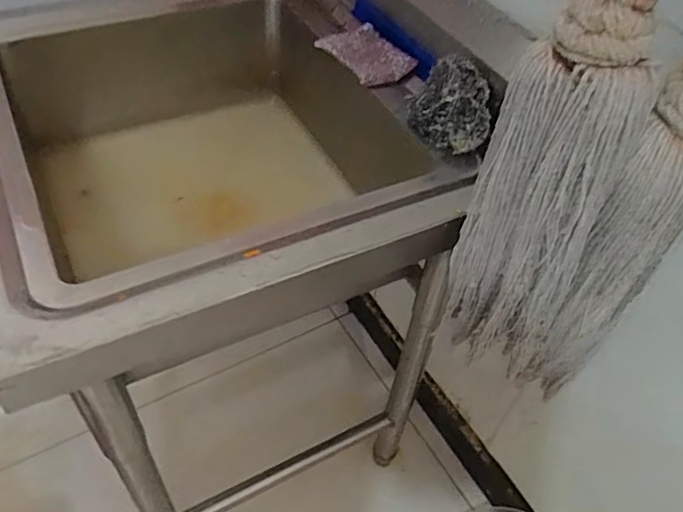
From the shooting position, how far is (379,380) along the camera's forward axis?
128.3cm

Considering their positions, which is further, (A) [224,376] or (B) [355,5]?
(A) [224,376]

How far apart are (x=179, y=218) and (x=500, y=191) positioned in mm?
497

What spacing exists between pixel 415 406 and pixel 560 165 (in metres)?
0.81

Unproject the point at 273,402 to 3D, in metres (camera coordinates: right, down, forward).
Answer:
(-0.158, 0.342, 1.377)

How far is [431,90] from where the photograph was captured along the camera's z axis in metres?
0.68

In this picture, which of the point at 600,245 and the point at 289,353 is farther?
the point at 289,353

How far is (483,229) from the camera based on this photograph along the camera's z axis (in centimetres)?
56.0

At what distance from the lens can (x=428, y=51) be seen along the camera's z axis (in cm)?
76.2

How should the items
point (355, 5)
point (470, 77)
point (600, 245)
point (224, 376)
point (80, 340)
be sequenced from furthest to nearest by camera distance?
1. point (224, 376)
2. point (355, 5)
3. point (470, 77)
4. point (600, 245)
5. point (80, 340)

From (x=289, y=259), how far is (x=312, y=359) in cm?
84.0

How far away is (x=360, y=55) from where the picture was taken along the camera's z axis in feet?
2.55

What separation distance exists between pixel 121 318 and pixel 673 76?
18.71 inches

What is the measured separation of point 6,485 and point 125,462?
1.899 ft

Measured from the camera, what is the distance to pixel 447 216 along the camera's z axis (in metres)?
0.59

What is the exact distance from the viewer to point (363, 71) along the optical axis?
753mm

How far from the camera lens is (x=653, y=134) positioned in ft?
1.54

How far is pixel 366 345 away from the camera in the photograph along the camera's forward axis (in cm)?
130.6

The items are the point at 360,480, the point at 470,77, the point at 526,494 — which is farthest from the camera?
the point at 360,480

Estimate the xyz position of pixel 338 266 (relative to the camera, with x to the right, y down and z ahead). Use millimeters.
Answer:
(-3, 10, 566)

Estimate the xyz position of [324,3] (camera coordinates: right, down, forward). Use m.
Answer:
(-0.026, -0.394, 0.918)

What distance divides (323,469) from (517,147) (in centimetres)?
86.4

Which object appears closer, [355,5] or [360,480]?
[355,5]
